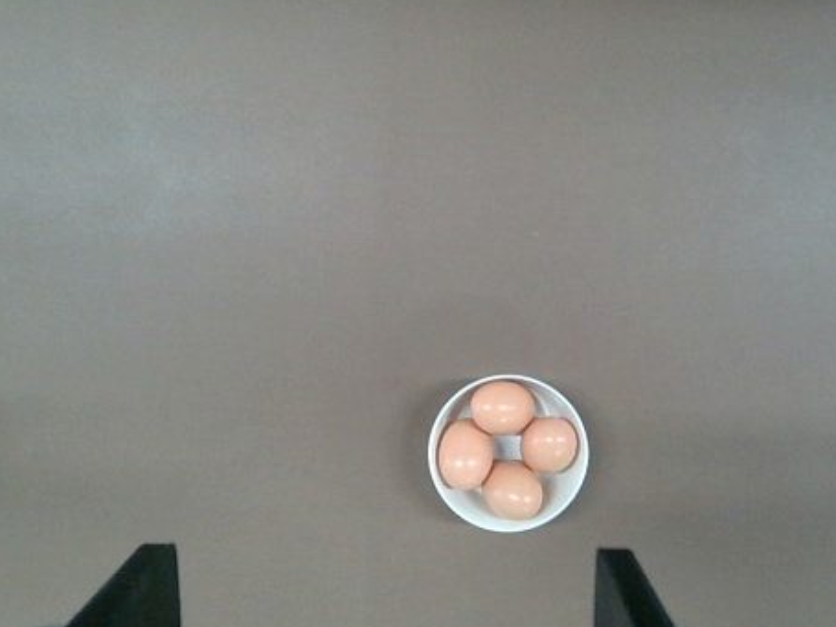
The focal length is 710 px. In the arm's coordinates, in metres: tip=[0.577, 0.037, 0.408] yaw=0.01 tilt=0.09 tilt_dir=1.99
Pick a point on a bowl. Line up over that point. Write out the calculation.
Bowl: at (559, 486)
Where the gripper would land: (441, 364)
Offset right in the picture ≈ 0.089 m
Offset up in the picture ≈ -0.089 m
Picture right, in the arm's axes = (cos(yaw), sin(yaw)) = (cos(0.01), sin(0.01)) = (1.000, 0.010)
Picture up, in the arm's axes = (-sin(yaw), cos(yaw)) = (-0.010, 1.000)
Move = offset right × picture right + offset up × picture up = 0.089 × (1.000, 0.010) + (-0.089) × (-0.010, 1.000) = (0.090, -0.088) m
New position = tip + move = (0.577, 0.037) + (0.090, -0.088) = (0.667, -0.051) m
Distance to move = √(0.090² + (-0.088)²) = 0.126 m
Lined up before the move (within 0.02 m)? 0.126 ≥ 0.02, so no
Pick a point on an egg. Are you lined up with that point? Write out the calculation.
Egg: at (502, 403)
Where the gripper would land: (441, 364)
Offset right in the picture ≈ 0.047 m
Offset up in the picture ≈ -0.024 m
Picture right, in the arm's axes = (cos(yaw), sin(yaw)) = (cos(0.01), sin(0.01)) = (1.000, 0.010)
Picture up, in the arm's axes = (-sin(yaw), cos(yaw)) = (-0.010, 1.000)
Move = offset right × picture right + offset up × picture up = 0.047 × (1.000, 0.010) + (-0.024) × (-0.010, 1.000) = (0.047, -0.024) m
New position = tip + move = (0.577, 0.037) + (0.047, -0.024) = (0.624, 0.013) m
Distance to move = √(0.047² + (-0.024)²) = 0.053 m
Lined up (within 0.02 m)? 0.053 ≥ 0.02, so no
